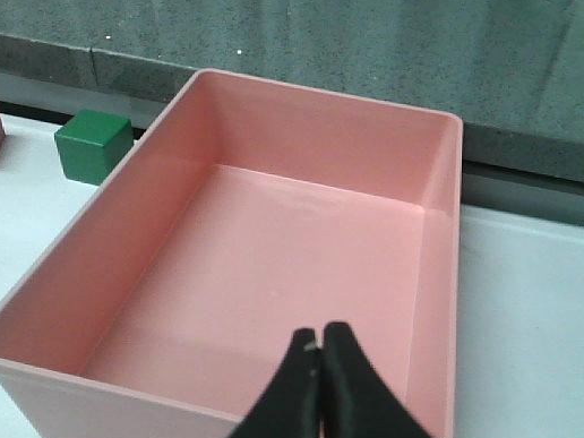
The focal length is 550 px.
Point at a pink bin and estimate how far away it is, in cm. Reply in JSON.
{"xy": [445, 241], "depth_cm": 39.0}
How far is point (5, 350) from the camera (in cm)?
29.3
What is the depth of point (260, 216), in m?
0.50
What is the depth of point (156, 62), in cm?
51.6
